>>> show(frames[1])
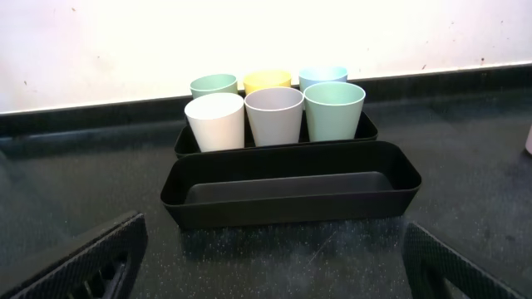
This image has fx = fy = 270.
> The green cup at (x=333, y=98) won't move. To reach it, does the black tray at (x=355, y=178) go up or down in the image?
up
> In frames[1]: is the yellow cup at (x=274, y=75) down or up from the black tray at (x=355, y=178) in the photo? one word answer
up
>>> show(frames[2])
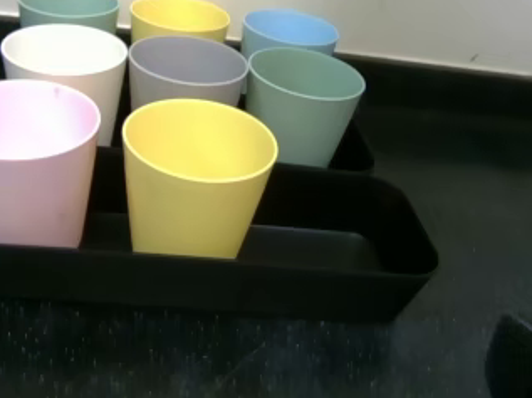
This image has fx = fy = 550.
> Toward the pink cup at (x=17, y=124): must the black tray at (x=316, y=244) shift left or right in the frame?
left
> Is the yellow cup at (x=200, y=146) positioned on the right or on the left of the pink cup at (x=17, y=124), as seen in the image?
right
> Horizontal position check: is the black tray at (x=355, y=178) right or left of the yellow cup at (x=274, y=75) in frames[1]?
right
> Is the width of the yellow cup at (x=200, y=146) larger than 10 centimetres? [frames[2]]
No
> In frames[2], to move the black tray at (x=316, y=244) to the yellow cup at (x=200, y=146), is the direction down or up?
up
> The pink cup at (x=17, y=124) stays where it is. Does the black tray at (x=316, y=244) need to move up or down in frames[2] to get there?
up
